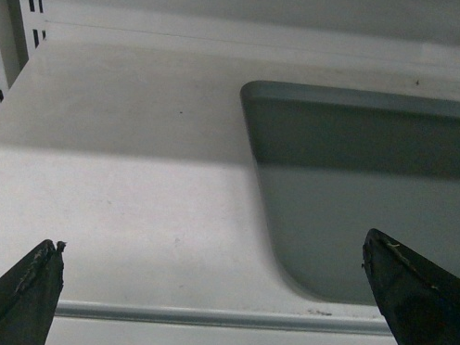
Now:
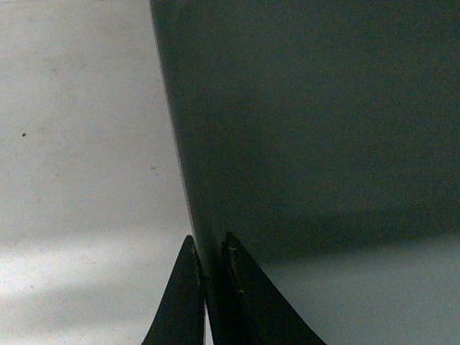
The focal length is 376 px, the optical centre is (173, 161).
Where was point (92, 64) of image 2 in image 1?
[220, 87]
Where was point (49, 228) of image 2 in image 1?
[199, 155]
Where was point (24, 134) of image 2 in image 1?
[181, 112]
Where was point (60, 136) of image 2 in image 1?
[203, 117]
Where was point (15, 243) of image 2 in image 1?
[179, 158]
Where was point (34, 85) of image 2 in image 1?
[185, 91]
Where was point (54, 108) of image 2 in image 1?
[198, 103]
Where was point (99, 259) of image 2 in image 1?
[229, 173]
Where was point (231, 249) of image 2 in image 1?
on the gripper
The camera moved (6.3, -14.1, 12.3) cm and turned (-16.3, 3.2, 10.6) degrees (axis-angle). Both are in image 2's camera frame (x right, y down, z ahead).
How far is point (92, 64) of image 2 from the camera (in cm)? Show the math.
Same point in image 1: (220, 87)
Lens distortion: small
With the camera's turn undone = (220, 87) rotated by (16.3, -3.2, -10.6) degrees = (176, -39)
Parallax in y = -39 - 64 = -103 px
Pixels from centre = -39 - 161 = -200 px
Depth = (focal length × move down - pixels from centre × move ahead) / parallax = (376 × (-14.1) - (-200) × 12.3) / (-103) = (-5301.6 - (-2460)) / (-103) = -2841.6 / (-103) = 27.6 cm
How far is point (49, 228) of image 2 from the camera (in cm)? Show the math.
Same point in image 1: (199, 155)
Lens distortion: small
With the camera's turn undone = (199, 155) rotated by (16.3, -3.2, -10.6) degrees = (167, 42)
Parallax in y = 42 - 228 = -186 px
Pixels from centre = 42 - 161 = -119 px
Depth = (focal length × move down - pixels from centre × move ahead) / parallax = (376 × (-14.1) - (-119) × 12.3) / (-186) = (-5301.6 - (-1463.7)) / (-186) = -3837.9 / (-186) = 20.6 cm
